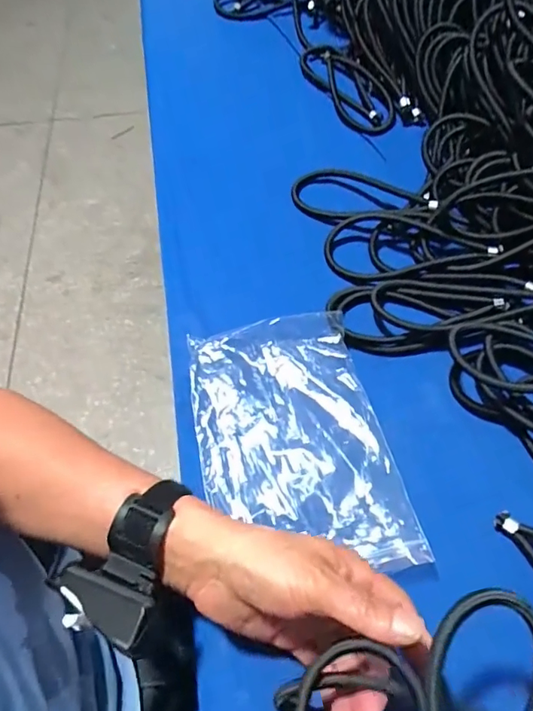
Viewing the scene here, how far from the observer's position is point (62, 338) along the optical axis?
1.369 m

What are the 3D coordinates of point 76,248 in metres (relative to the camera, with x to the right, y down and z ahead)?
(-0.628, -0.352, 1.607)

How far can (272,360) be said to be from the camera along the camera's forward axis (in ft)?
1.497

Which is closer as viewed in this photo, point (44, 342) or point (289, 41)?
point (289, 41)

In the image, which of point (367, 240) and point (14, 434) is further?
point (367, 240)

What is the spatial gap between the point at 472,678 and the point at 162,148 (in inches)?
44.32

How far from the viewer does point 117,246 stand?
1.592 meters

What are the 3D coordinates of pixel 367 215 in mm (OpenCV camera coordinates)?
(108, -150, 521)

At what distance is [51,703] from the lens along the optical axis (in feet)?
1.056

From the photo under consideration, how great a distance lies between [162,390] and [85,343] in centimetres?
28.4

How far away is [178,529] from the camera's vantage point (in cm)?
30.9

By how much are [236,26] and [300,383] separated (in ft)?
2.277

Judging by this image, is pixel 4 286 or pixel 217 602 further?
pixel 4 286

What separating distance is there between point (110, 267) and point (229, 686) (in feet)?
4.467

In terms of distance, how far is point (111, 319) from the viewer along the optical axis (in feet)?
4.629

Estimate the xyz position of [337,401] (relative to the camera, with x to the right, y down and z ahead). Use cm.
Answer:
(6.2, 4.0, 42.7)

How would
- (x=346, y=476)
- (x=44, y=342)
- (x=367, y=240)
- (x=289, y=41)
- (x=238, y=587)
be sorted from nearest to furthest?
1. (x=238, y=587)
2. (x=346, y=476)
3. (x=367, y=240)
4. (x=289, y=41)
5. (x=44, y=342)

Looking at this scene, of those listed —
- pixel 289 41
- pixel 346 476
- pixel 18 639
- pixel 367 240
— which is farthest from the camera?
pixel 289 41

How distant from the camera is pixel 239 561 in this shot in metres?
0.292

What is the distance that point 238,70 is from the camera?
0.916 m

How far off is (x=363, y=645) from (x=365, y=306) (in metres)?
0.307

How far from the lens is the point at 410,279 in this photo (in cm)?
48.8

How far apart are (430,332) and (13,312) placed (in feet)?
4.373
